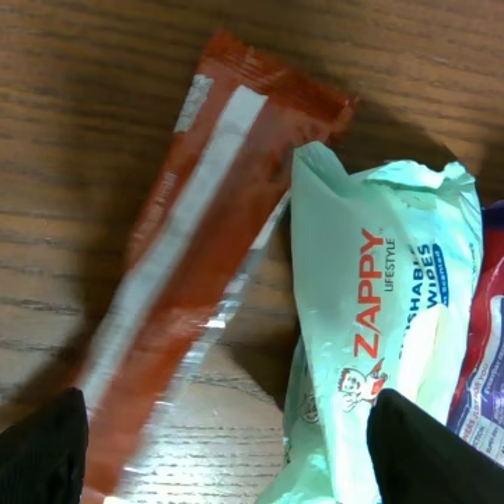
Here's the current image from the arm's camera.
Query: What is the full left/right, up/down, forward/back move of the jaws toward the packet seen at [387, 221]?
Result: right 1.7 in, up 1.1 in, forward 1.6 in
